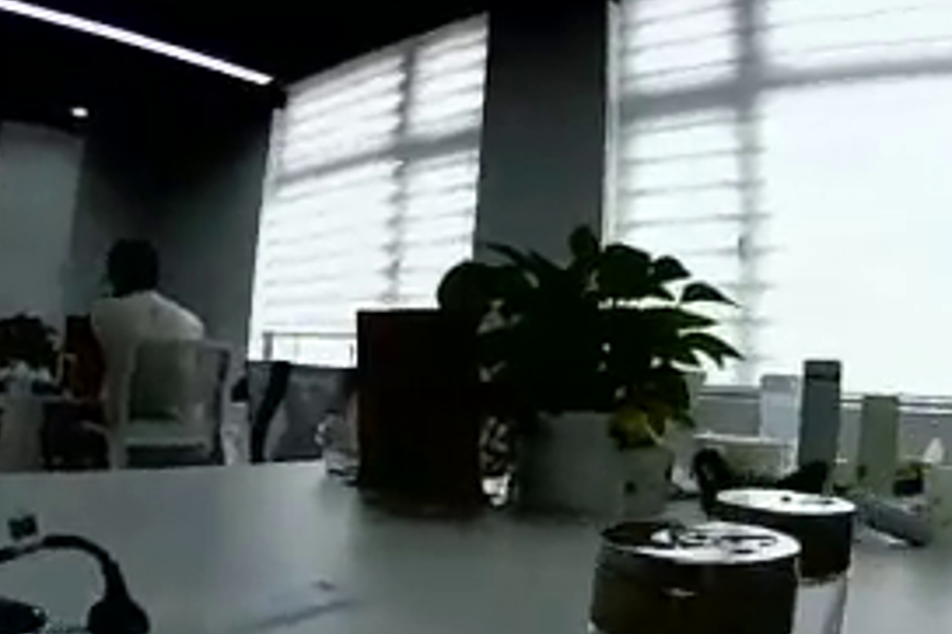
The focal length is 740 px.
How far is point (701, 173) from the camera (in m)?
2.571
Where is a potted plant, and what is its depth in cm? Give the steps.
Pixel: (589, 345)
Endpoints: (567, 261), (660, 492)
Size in pixels = √((660 - 567)² + (492 - 261)²) = 249 px
Physical size ≈ 31.9 cm
Depth = focal length · physical size / size in pixels = 740 · 31.9 / 249 = 94.8 cm
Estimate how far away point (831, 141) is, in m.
2.258
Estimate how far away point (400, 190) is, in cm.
360.3
